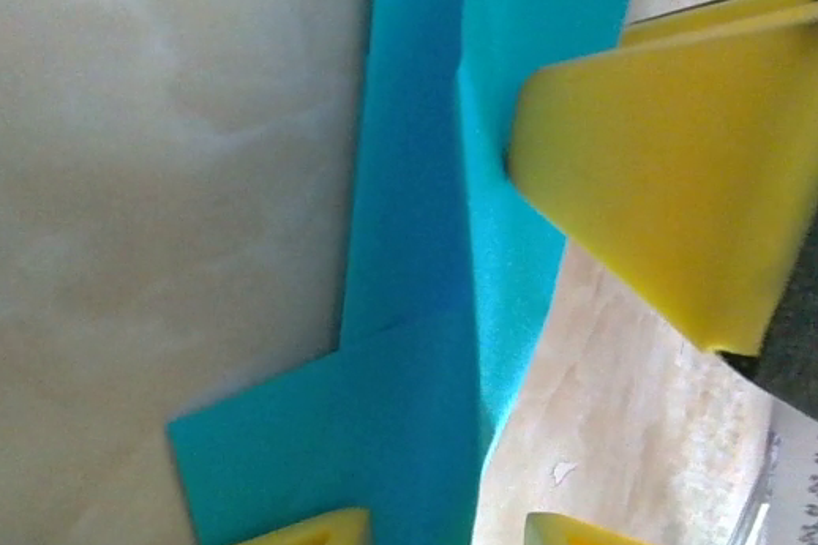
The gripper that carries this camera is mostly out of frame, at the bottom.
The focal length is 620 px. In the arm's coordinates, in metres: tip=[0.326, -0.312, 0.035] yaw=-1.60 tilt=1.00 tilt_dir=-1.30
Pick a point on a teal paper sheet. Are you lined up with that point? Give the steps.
Teal paper sheet: at (382, 427)
Where the gripper would land, going straight down: (449, 541)
Offset right in the image: about -0.004 m
Offset up in the image: about 0.018 m
Image right, in the arm's axes = (cos(yaw), sin(yaw)) = (cos(-1.60), sin(-1.60)) = (-0.029, -1.000)
Image up, in the arm's axes = (-sin(yaw), cos(yaw)) = (1.000, -0.029)
Move = offset right * image right + offset up * image up = -0.004 * (-0.029, -1.000) + 0.018 * (1.000, -0.029) = (0.018, 0.003) m
New position = tip + move = (0.326, -0.312) + (0.018, 0.003) = (0.344, -0.309) m
Length of the move = sqrt(0.018^2 + 0.003^2) = 0.018 m
Lined up (within 0.02 m)? 0.018 < 0.02, so yes
